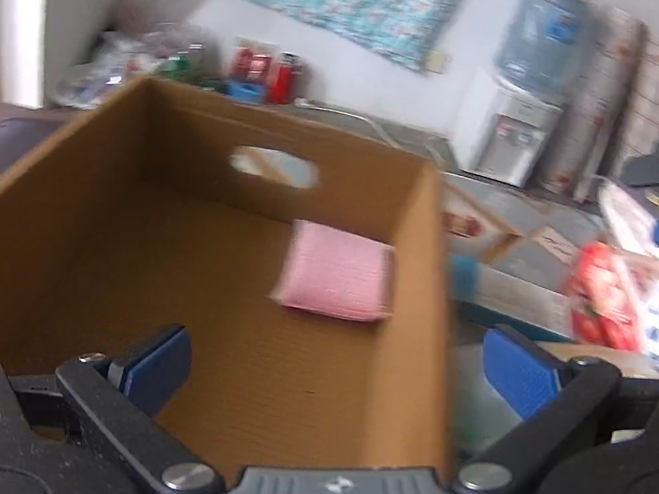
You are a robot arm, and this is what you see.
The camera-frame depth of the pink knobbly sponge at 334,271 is 40 centimetres.
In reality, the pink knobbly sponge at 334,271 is 9 centimetres wide.
